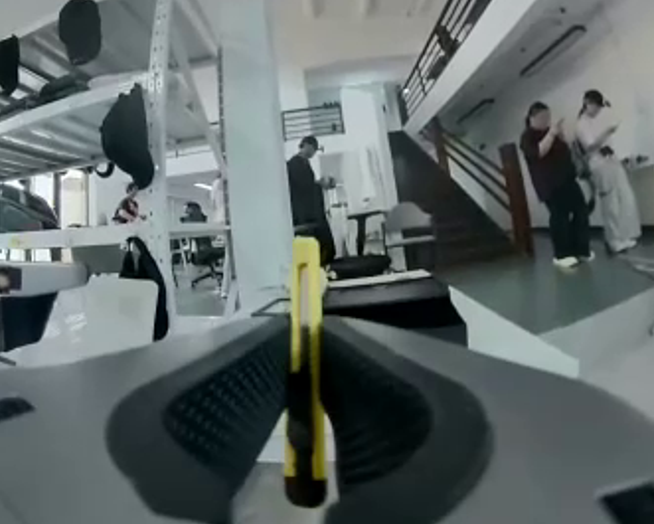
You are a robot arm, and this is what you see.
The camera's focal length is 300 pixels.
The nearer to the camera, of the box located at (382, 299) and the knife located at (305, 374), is the knife.
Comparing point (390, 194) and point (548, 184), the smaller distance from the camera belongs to point (548, 184).
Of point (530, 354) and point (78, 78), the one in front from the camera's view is point (530, 354).
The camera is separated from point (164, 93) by 25.5 in.
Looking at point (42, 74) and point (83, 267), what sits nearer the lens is point (83, 267).
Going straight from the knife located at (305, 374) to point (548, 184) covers 120.9 in.
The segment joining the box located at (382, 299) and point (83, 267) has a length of 18.8 in.
